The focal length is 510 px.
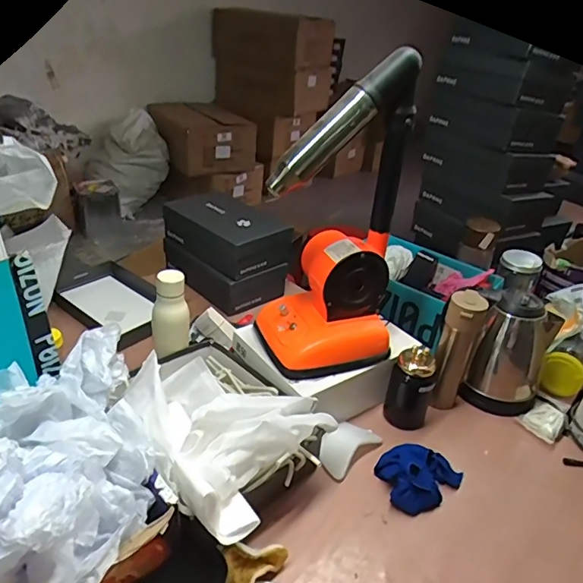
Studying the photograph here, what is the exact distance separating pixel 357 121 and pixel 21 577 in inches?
26.30

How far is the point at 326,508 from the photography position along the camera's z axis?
0.778 meters

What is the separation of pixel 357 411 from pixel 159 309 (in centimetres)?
41.1

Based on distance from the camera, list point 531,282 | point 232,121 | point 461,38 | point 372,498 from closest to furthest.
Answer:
point 372,498 → point 461,38 → point 531,282 → point 232,121

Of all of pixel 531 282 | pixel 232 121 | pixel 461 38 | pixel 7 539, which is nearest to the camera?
pixel 7 539

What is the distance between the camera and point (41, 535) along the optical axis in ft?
1.568

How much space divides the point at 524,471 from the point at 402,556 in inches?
12.00

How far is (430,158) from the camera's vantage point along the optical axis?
1.368 meters

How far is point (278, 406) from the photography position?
0.724 meters

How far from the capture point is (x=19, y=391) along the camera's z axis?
61.3cm

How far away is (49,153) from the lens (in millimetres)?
2569

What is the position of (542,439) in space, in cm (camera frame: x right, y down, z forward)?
(45.9, 27.0, 92.5)

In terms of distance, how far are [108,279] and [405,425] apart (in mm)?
802

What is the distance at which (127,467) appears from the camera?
2.034 feet

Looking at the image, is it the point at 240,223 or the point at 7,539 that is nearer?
the point at 7,539

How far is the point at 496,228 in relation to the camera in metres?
1.200

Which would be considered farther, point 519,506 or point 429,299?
point 429,299

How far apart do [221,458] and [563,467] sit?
621 millimetres

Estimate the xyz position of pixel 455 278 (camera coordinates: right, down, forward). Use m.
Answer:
(0.399, -0.030, 1.227)

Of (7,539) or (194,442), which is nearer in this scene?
(7,539)

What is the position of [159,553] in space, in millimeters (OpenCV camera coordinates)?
(-157, 311, 601)

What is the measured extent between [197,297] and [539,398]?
0.794 metres

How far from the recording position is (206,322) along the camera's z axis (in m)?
1.047
